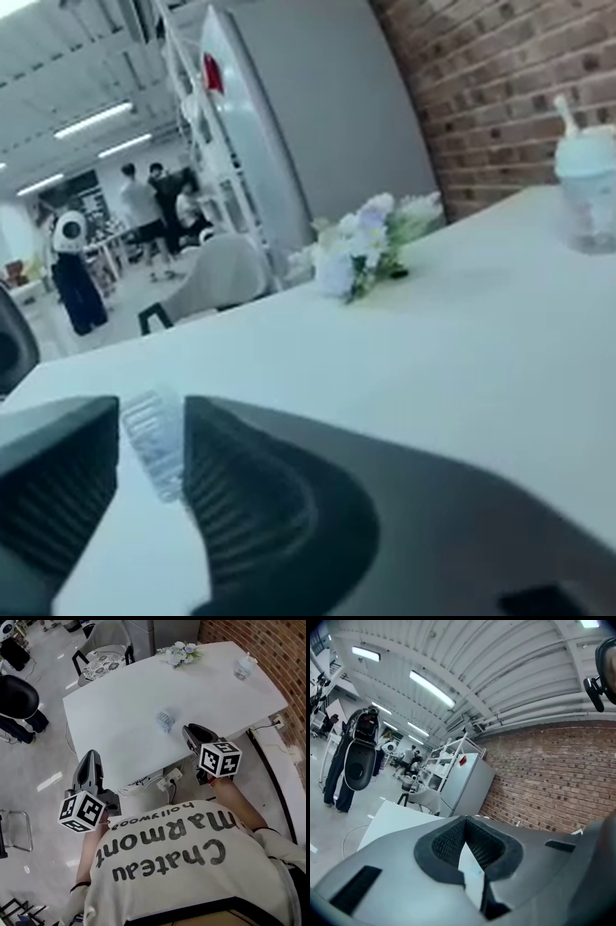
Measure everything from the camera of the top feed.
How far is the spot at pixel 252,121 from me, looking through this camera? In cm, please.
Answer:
98.5 centimetres
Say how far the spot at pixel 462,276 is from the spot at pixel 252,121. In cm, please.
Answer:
79.8 centimetres
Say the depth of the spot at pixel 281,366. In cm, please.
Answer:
45.9 centimetres
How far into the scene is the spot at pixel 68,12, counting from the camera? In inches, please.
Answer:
64.3 inches
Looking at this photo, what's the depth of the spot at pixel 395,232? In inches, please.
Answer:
20.0 inches
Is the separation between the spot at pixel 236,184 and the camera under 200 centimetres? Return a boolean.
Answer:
true
